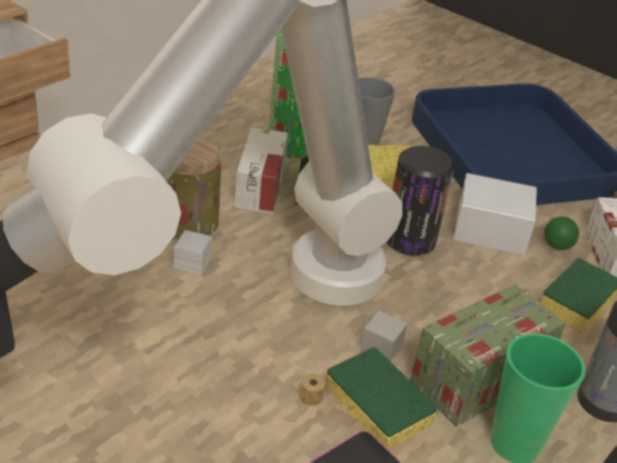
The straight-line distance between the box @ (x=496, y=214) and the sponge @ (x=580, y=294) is 14.2 centimetres.
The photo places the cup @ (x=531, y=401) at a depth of 77.6 centimetres.
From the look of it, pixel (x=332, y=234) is 93.4 centimetres from the camera.
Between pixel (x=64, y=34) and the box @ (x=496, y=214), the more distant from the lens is pixel (x=64, y=34).
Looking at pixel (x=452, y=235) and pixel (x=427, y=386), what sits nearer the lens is pixel (x=427, y=386).
